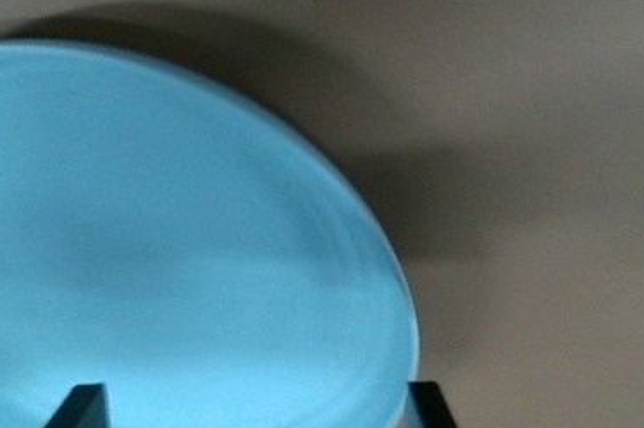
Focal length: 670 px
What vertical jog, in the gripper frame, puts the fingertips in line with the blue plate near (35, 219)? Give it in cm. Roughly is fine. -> The gripper should go 3 cm up.
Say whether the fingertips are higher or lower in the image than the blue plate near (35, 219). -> In the image, the fingertips appear lower than the blue plate near (35, 219).
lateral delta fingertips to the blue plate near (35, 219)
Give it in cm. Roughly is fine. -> Should be 8 cm left.
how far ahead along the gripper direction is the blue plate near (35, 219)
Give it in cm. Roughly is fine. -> About 7 cm.
